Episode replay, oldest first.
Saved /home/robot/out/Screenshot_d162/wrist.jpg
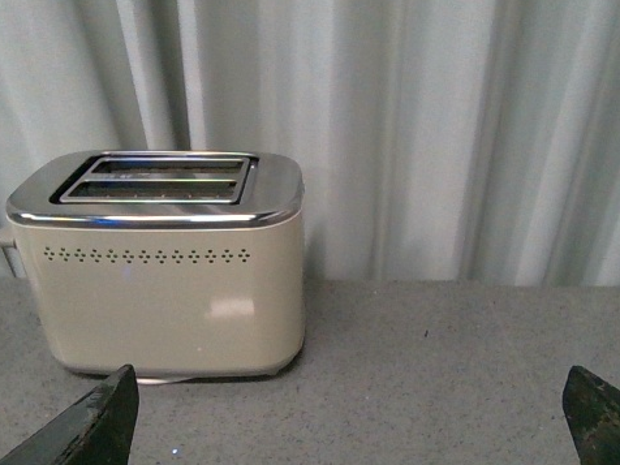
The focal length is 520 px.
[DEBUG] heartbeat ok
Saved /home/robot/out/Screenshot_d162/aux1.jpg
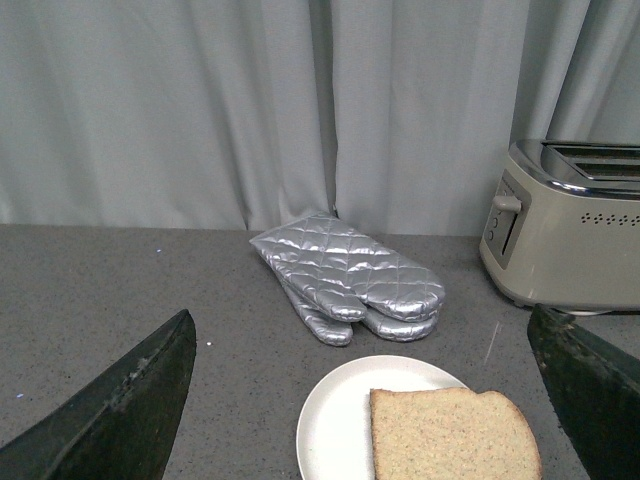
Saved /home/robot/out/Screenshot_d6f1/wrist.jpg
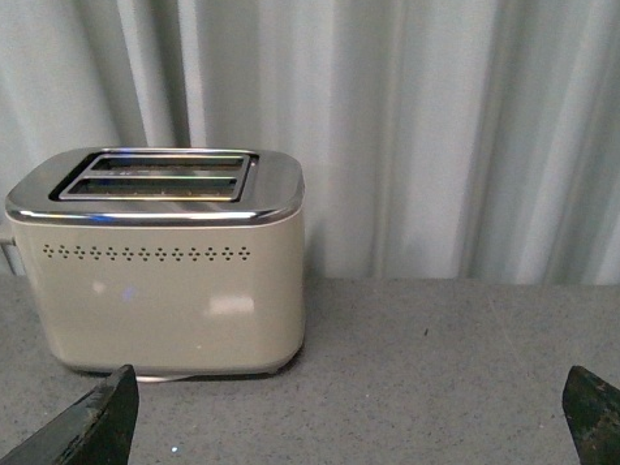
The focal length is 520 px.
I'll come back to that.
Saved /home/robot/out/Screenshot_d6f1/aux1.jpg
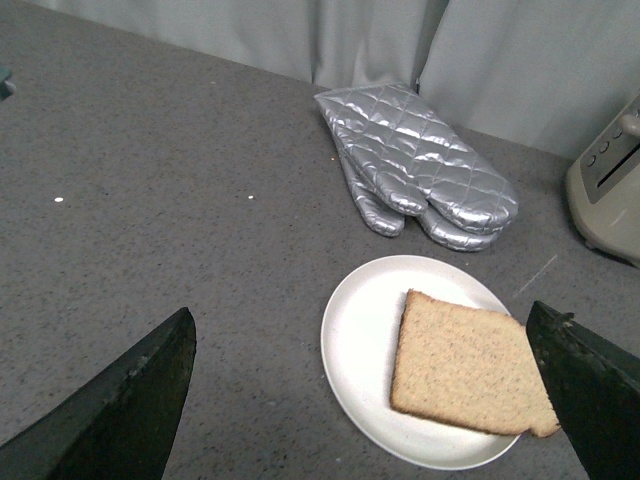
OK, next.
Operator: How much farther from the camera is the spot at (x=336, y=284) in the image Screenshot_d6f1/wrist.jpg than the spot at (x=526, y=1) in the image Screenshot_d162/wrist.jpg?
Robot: 9.9 centimetres
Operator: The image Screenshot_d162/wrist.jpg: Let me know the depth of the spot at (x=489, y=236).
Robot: 68.3 centimetres
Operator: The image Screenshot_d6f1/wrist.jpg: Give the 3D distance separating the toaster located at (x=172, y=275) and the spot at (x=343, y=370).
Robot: 19.7 centimetres
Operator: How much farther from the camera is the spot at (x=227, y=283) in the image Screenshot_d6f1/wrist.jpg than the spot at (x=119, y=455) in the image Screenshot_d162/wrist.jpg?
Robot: 34.4 centimetres
